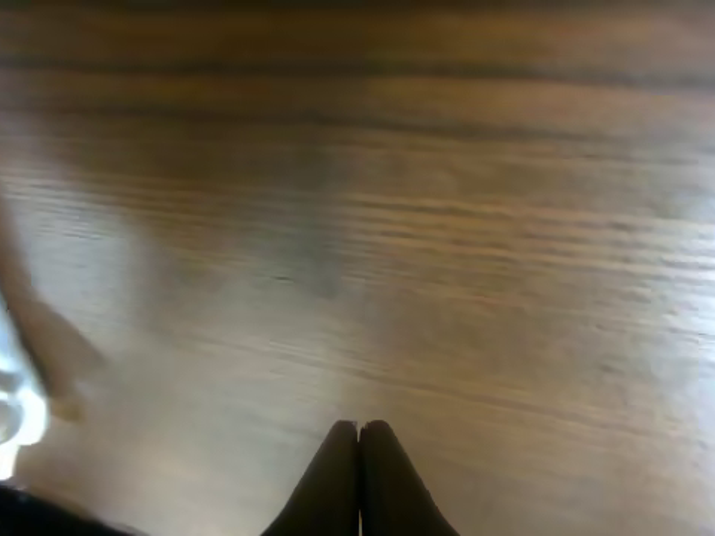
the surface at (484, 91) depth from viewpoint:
7.3 centimeters
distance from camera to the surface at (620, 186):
7.5 centimeters
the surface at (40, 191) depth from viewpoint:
12.7 centimeters
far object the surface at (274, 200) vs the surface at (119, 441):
the surface at (119, 441)
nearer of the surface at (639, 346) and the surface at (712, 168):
the surface at (712, 168)
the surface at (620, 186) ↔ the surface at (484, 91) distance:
2.6 centimeters
